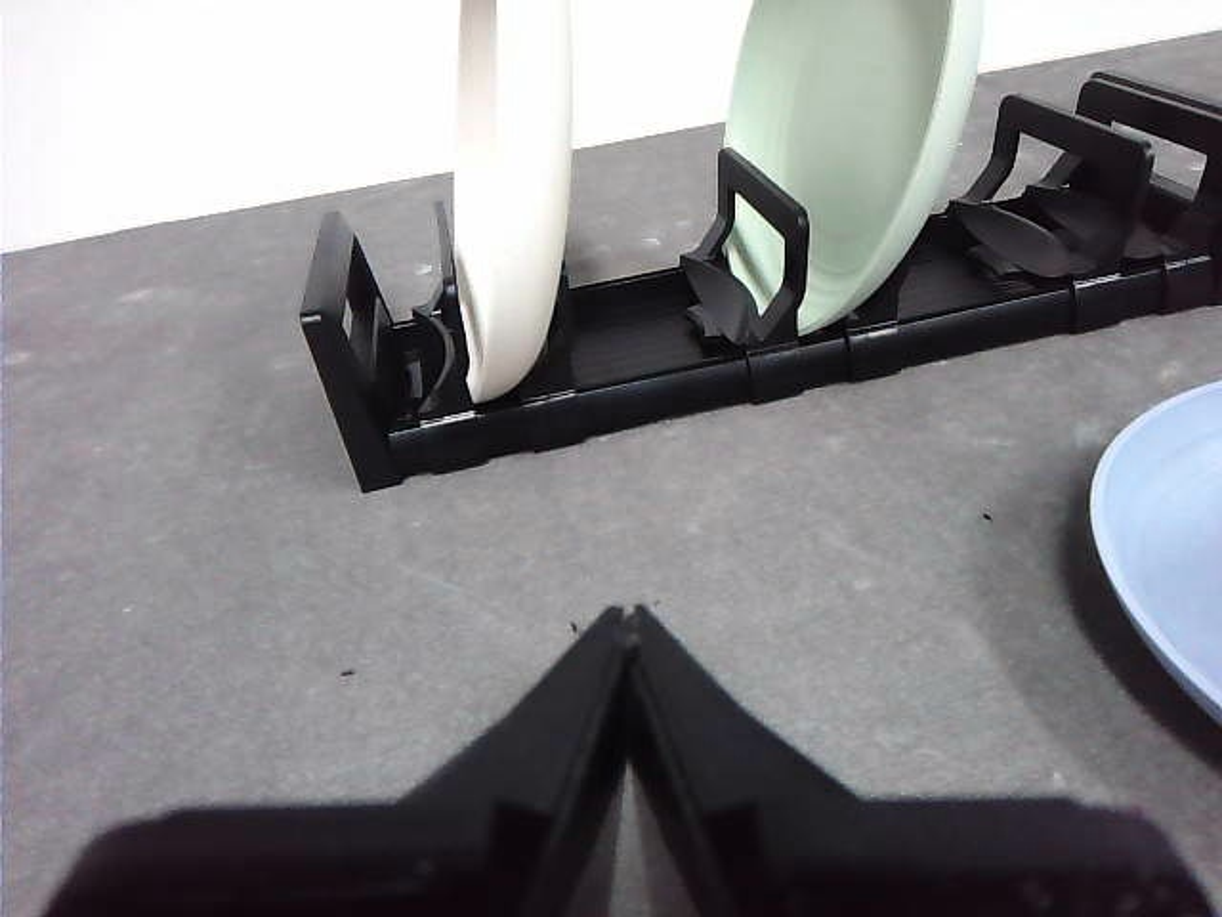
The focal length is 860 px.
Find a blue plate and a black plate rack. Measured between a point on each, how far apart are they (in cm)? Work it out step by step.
Blue plate: pixel (1156, 491), depth ≈ 28.4 cm
Black plate rack: pixel (1104, 243), depth ≈ 38.3 cm
Gap across the image ≈ 11.2 cm
Depth gap = 38.3 − 28.4 = 9.9 cm
Total distance = √(gap across the image² + depth gap²) = √(11.2² + 9.9²) = 14.9 cm
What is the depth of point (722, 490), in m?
0.330
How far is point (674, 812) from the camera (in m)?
0.084
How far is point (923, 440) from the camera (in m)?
0.340
